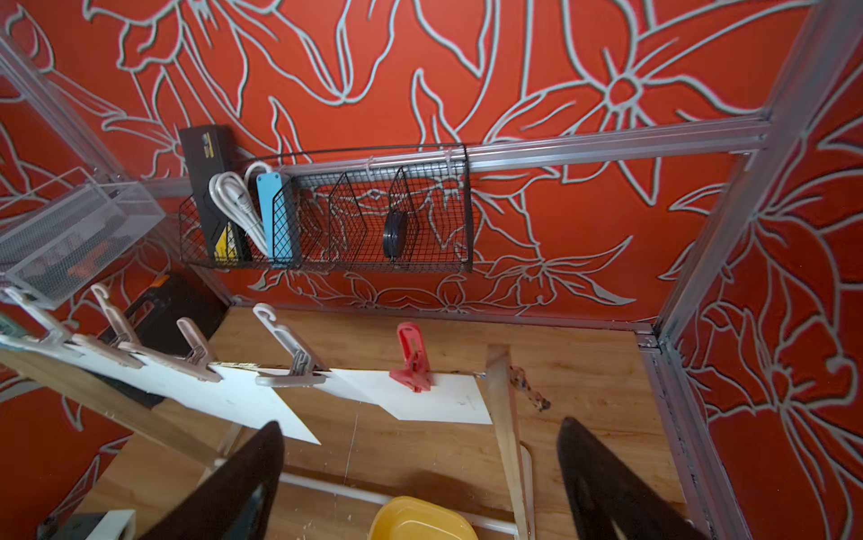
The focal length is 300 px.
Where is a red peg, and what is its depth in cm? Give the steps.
Position in the image: (414, 360)
Opposite edges: (398, 325), (415, 392)
Size in the image = √((415 − 398)² + (392 − 325)²) = 69 px
Real size ≈ 4.1 cm
Distance from the camera = focal length × real size ÷ size in the image = 300 × 4.1 ÷ 69 = 17.8 cm
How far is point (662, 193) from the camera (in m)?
0.49
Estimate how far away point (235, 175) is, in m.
0.53
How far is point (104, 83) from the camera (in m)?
0.56
